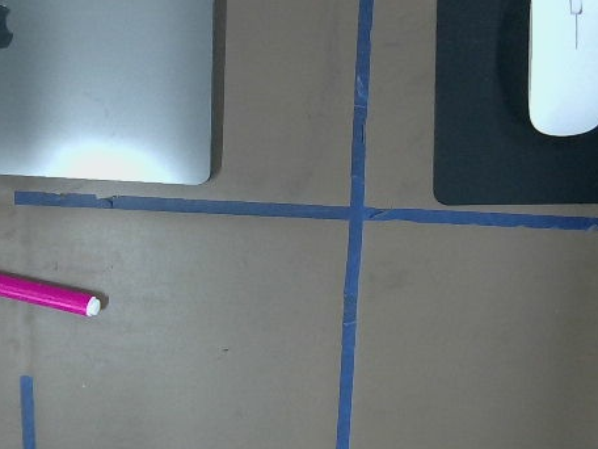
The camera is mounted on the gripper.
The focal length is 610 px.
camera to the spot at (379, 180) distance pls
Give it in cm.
Approximately 44.2 cm

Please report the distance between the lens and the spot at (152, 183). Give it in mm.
Approximately 450 mm

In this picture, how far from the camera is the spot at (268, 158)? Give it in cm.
Approximately 44.4 cm

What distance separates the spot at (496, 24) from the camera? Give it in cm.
Approximately 42.2 cm

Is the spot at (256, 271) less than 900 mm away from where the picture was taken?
Yes

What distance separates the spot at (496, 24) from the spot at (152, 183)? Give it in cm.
Approximately 27.0 cm

